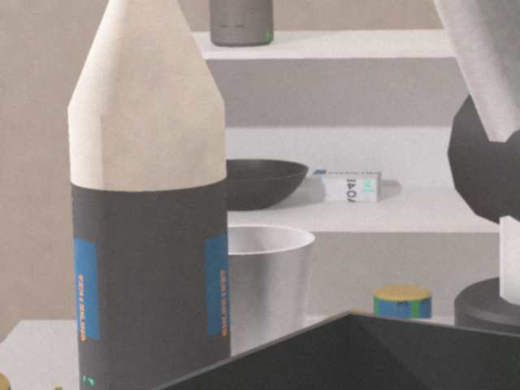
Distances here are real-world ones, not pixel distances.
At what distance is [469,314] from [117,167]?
31.9 centimetres

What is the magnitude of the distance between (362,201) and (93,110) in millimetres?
1522

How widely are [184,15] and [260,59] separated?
191.0cm

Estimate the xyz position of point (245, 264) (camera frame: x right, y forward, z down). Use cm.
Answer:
(-0.8, 97.3, 3.7)

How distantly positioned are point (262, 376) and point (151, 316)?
0.060 metres

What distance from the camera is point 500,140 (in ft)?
3.525

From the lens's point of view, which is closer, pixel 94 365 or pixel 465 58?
pixel 94 365

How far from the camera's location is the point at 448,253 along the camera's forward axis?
2473 mm

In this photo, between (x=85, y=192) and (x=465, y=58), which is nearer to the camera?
(x=85, y=192)

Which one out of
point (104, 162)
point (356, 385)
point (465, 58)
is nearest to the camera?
point (104, 162)

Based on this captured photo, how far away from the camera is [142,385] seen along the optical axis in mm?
867

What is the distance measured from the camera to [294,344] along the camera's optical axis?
0.876 metres

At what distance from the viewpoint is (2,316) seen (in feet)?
13.607

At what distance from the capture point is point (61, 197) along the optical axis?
165.43 inches

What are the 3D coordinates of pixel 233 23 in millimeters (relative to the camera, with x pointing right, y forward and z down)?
(-33, 2231, -211)

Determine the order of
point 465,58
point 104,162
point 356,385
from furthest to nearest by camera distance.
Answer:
1. point 465,58
2. point 356,385
3. point 104,162

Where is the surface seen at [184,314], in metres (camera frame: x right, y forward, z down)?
(-0.036, 0.864, 0.057)

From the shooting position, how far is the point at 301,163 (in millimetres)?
2382

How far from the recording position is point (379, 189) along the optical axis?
2402 millimetres

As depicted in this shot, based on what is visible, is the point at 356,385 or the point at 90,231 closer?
the point at 90,231

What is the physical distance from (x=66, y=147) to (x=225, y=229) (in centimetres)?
334.0

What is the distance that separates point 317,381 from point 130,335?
99 millimetres

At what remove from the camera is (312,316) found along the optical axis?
8.253 feet
